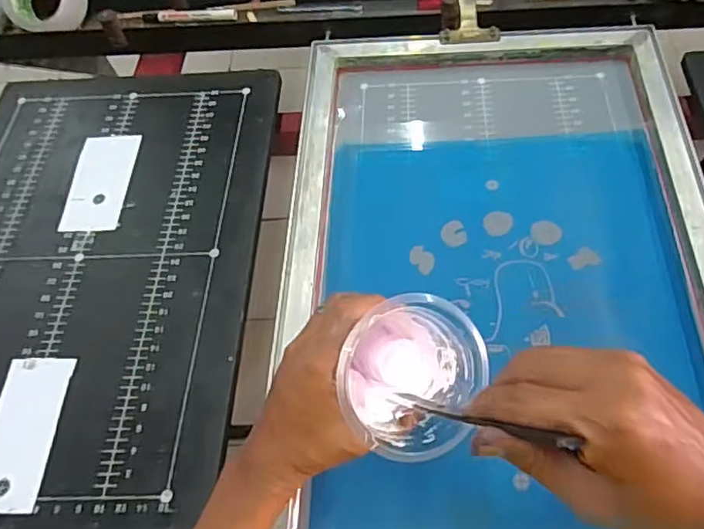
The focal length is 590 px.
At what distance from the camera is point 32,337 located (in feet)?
2.25

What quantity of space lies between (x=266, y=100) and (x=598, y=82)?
0.45m

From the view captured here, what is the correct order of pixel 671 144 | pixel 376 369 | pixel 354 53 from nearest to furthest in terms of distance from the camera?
pixel 376 369
pixel 671 144
pixel 354 53

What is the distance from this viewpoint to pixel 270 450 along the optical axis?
1.314 feet

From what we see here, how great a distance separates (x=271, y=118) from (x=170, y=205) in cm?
17.5

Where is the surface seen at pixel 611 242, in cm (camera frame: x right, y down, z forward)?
(29.4, -2.5, 63.9)

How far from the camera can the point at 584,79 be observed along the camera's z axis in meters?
0.75

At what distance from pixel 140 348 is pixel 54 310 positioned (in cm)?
12.2

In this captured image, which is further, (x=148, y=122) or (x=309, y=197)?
(x=148, y=122)

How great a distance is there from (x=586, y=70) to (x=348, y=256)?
0.42 m

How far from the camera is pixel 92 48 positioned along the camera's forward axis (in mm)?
1024

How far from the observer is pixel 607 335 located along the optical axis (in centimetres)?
60.0

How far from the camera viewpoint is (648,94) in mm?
697

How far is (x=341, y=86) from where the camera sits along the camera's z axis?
0.80m

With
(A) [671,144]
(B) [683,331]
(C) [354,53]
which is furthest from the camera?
(C) [354,53]

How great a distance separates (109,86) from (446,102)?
49.7 cm

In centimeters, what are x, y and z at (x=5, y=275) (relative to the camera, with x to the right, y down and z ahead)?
(-40.1, 0.7, 73.3)

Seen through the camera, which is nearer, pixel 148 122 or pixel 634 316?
pixel 634 316

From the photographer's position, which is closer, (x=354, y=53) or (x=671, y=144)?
(x=671, y=144)

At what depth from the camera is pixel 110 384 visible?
0.67 meters

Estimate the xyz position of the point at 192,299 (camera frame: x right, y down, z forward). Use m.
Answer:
(-0.174, 0.035, 0.681)

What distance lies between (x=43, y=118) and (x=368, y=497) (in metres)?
0.67

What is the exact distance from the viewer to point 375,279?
0.65 m
